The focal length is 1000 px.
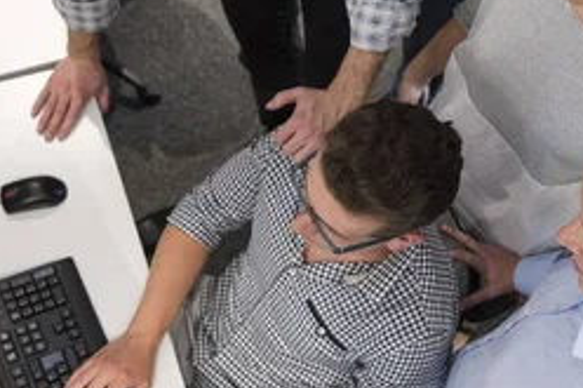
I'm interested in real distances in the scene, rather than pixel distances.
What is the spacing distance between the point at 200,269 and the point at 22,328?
0.30 m

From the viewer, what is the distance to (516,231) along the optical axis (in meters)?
1.69

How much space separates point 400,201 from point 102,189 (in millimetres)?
636

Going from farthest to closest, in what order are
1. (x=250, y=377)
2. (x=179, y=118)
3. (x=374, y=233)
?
(x=179, y=118) > (x=250, y=377) > (x=374, y=233)

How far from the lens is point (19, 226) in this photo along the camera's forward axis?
172 centimetres

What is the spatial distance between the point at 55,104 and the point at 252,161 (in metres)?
0.40

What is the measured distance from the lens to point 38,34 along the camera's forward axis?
6.33ft

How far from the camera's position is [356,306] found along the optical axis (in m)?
1.48

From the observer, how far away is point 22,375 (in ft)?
5.17

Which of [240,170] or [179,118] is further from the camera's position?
[179,118]

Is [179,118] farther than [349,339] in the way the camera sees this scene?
Yes

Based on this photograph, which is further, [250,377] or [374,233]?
[250,377]

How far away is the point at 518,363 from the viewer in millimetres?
1394

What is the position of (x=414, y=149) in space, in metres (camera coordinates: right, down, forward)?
(0.17, -0.06, 1.35)

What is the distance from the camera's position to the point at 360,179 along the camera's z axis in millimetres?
1336

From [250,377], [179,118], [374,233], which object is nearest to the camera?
[374,233]

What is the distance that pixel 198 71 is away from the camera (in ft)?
9.32

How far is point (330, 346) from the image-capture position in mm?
1522

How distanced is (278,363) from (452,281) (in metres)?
0.32

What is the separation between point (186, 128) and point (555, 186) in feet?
4.50

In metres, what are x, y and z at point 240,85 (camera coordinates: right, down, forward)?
(-0.14, -0.31, 2.83)

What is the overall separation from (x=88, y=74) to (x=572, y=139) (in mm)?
871

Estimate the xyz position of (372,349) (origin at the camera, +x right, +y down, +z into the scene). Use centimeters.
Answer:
(12, 23, 149)
